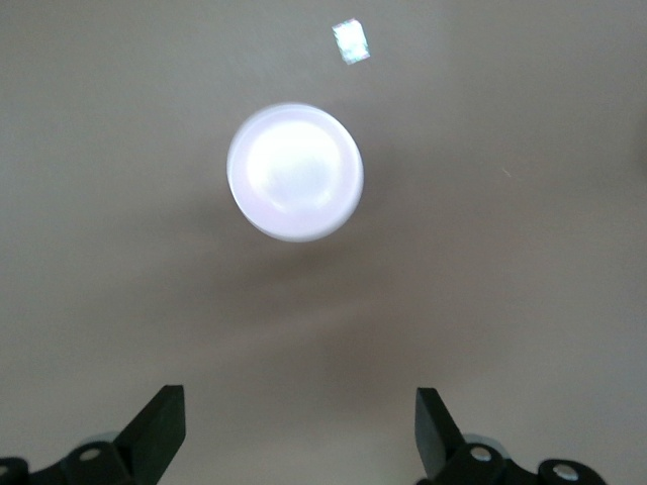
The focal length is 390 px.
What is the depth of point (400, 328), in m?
0.470
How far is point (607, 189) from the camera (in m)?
0.437
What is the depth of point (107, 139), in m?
0.372
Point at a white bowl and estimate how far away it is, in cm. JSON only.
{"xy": [295, 172], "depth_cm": 39.7}
